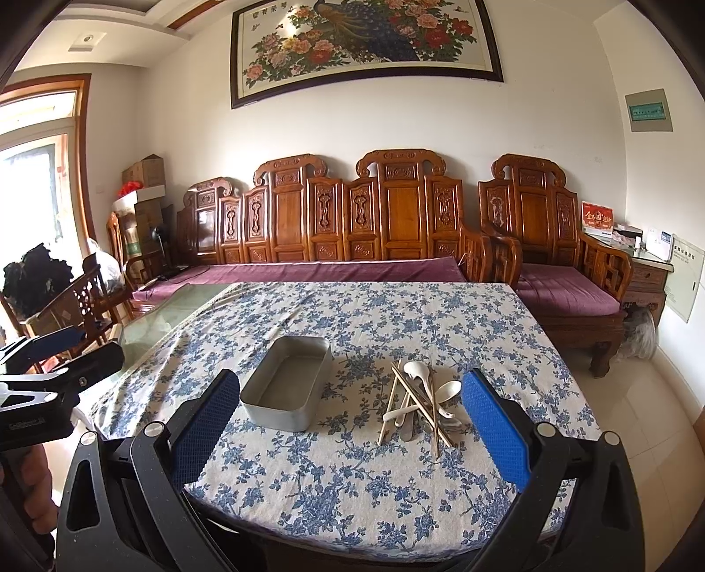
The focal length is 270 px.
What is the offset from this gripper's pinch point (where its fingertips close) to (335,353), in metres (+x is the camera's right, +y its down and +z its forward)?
(-0.035, 0.089, 0.466)

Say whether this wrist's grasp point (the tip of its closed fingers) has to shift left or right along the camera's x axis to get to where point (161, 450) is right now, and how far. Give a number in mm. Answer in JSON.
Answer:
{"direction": "left", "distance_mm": 59}

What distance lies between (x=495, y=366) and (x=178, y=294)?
3.895ft

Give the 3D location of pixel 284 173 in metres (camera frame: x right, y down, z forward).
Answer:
(-0.426, -0.795, 1.577)

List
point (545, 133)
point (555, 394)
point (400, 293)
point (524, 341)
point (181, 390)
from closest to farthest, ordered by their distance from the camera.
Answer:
point (555, 394), point (181, 390), point (524, 341), point (400, 293), point (545, 133)

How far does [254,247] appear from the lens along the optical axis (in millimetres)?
1733

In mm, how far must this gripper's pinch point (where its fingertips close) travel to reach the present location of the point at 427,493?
287

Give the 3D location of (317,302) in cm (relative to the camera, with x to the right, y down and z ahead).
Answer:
(-10.5, 1.8, 83.6)

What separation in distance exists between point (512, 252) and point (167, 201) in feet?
8.246

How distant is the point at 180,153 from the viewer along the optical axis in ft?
5.505

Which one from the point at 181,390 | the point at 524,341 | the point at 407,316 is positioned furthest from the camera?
the point at 407,316

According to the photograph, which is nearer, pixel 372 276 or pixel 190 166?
pixel 372 276

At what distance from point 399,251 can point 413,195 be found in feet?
1.115

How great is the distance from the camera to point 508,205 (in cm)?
132.4

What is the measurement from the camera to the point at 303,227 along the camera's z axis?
1.630 metres

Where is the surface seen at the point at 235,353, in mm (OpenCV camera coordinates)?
(-283, 138, 612)

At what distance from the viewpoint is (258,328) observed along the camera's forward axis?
0.719 meters

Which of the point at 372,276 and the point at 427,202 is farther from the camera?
the point at 427,202

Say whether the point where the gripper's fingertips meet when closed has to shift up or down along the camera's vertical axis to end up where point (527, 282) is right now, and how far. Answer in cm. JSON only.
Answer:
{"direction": "up", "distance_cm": 10.1}

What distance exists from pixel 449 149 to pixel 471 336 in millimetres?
1251

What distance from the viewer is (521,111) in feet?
3.654

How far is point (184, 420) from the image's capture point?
0.073m

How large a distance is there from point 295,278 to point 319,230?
39.2cm

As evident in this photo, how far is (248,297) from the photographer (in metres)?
0.923

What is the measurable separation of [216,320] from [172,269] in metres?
1.337

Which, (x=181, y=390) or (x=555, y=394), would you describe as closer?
(x=555, y=394)

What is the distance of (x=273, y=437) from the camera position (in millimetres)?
389
